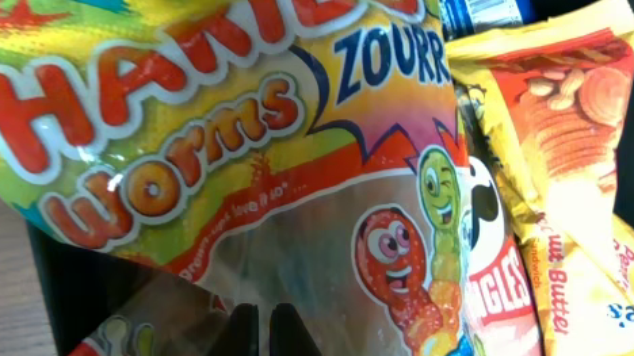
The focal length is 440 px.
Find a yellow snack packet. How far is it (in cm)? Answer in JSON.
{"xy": [546, 71], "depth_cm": 13.7}
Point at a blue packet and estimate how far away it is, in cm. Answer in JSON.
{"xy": [485, 2], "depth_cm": 15.8}
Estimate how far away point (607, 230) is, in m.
0.13
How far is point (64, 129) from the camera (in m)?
0.09
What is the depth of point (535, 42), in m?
0.15
